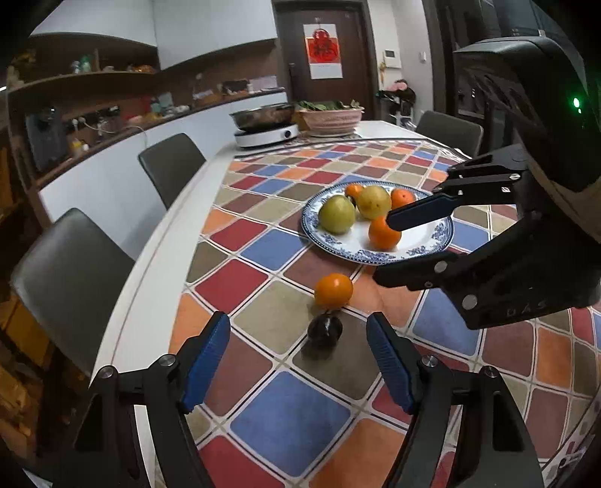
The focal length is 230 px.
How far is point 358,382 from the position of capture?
0.15 m

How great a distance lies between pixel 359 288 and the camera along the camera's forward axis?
228 mm

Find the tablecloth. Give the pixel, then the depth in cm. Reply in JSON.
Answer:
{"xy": [289, 417], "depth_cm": 14.0}

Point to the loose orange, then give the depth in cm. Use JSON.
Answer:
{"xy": [333, 290], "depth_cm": 19.9}

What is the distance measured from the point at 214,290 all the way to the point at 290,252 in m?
0.10

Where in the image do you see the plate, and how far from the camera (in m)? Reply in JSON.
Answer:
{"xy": [376, 257], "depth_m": 0.242}

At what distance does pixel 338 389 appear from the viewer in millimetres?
153

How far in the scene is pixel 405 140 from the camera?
68.6 cm

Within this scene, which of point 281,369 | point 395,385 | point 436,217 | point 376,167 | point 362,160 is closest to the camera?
point 395,385

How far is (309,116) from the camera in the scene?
717mm

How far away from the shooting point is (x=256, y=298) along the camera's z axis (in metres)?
0.24

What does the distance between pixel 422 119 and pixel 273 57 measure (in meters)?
1.61

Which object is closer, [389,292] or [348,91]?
[389,292]

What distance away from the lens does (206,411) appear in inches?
5.72

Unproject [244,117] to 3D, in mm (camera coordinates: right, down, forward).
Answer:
(-191, -494, 705)

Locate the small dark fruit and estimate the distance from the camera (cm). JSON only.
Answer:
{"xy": [325, 330], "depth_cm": 17.1}

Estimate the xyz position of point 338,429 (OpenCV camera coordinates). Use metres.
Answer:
(0.029, 0.124, 0.128)

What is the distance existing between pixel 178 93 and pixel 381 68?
2.00 meters

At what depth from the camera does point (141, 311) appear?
23.7 cm

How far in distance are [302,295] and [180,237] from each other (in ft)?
0.82

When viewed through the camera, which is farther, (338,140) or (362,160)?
(338,140)
